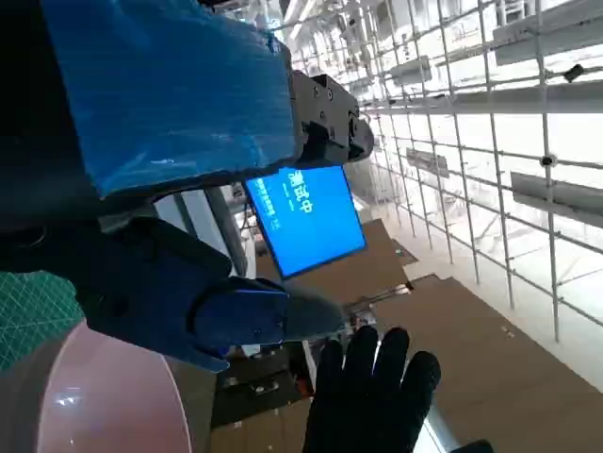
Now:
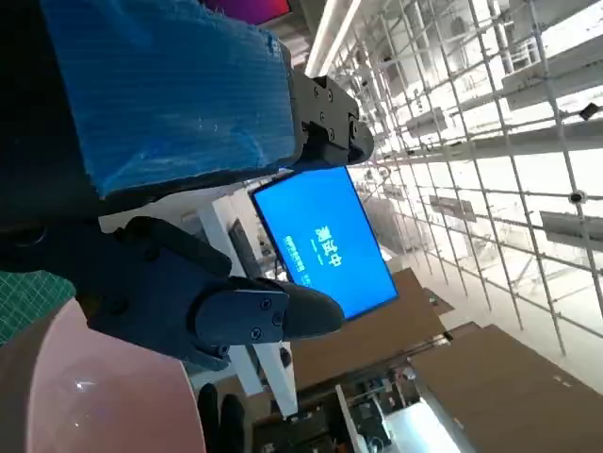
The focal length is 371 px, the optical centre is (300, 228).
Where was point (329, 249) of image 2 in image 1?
[301, 195]
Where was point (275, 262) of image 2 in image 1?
[245, 205]
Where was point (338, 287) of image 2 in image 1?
[308, 234]
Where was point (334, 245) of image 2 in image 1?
[307, 191]
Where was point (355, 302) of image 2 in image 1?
[324, 250]
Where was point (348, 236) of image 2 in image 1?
[322, 184]
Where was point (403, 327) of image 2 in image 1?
[368, 276]
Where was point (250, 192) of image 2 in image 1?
hidden
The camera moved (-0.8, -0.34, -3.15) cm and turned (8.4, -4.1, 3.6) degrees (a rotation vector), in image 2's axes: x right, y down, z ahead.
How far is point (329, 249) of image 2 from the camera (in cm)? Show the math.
Match in image 1: (301, 195)
Lens distortion: small
Corrected for the turn = (301, 195) rotated by (-8.4, 4.1, -3.6) degrees = (327, 249)
Disparity in x = 327 - 329 = -2 px, too small to triangulate
Estimated depth ≈ 131.4 cm
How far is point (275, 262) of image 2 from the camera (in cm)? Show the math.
Match in image 1: (245, 205)
Lens distortion: small
Corrected for the turn = (245, 205) rotated by (-8.4, 4.1, -3.6) degrees = (272, 262)
Disparity in x = 272 - 275 = -3 px, too small to triangulate
Estimated depth ≈ 134.9 cm
